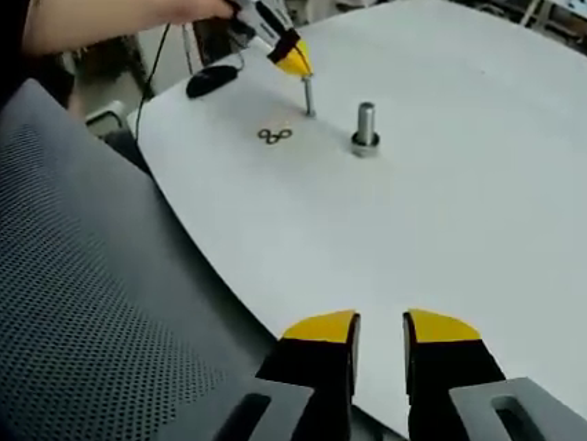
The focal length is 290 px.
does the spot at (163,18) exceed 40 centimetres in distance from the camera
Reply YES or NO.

NO

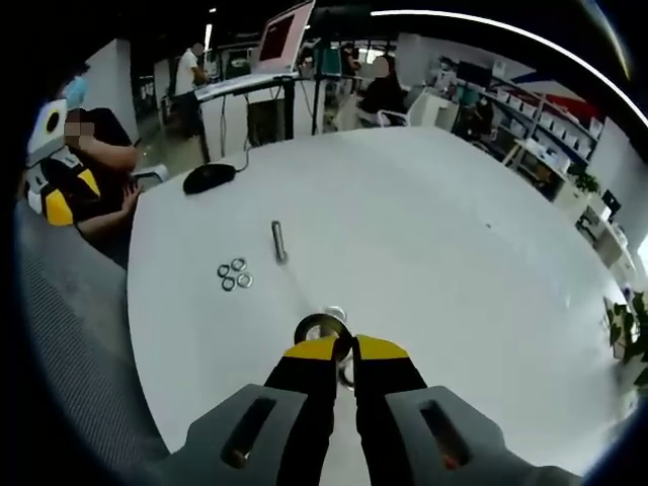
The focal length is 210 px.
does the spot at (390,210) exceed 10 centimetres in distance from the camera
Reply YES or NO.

YES

